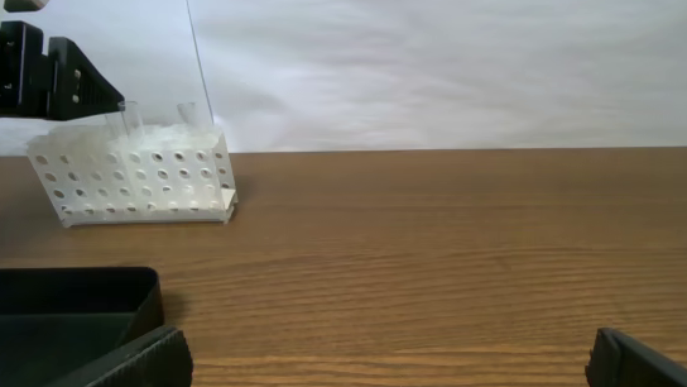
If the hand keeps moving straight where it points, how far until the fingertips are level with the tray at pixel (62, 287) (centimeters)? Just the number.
15
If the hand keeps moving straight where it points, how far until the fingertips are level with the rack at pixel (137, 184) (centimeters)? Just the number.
29
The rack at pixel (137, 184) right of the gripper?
No.
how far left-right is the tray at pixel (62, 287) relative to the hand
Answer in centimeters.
left 26
